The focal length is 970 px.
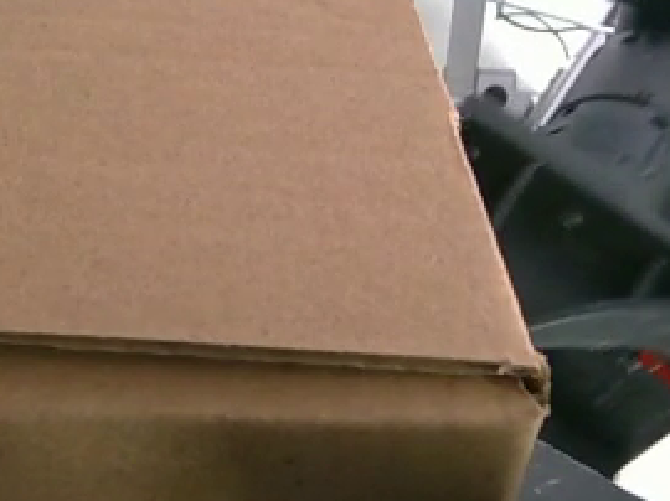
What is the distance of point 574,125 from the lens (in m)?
0.316

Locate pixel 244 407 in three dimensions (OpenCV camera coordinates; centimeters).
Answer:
(-0.6, 1.0, 6.4)

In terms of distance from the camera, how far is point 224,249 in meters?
0.073

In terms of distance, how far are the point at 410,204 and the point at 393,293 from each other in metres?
0.012

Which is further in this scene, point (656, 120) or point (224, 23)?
point (656, 120)

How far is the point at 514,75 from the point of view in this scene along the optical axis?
0.923 metres

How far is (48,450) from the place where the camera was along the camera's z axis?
64 mm

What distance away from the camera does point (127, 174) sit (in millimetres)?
78

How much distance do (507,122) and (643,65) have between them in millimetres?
107

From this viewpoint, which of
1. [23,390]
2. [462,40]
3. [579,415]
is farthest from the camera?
[462,40]

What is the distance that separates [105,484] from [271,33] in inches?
2.11

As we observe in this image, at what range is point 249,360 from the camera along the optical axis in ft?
0.218

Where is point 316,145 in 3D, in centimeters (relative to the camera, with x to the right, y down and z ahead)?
(-0.2, -0.9, 8.6)

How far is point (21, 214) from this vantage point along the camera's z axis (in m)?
0.073

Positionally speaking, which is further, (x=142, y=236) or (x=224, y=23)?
(x=224, y=23)

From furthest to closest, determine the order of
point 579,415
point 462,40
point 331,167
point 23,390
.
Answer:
point 462,40, point 579,415, point 331,167, point 23,390

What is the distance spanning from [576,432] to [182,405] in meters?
0.260

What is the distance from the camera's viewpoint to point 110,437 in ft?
0.209

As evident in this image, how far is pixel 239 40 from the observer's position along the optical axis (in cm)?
10.0

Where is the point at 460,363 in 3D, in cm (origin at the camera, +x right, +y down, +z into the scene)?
(0.8, 0.8, 6.8)

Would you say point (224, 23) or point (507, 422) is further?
point (224, 23)
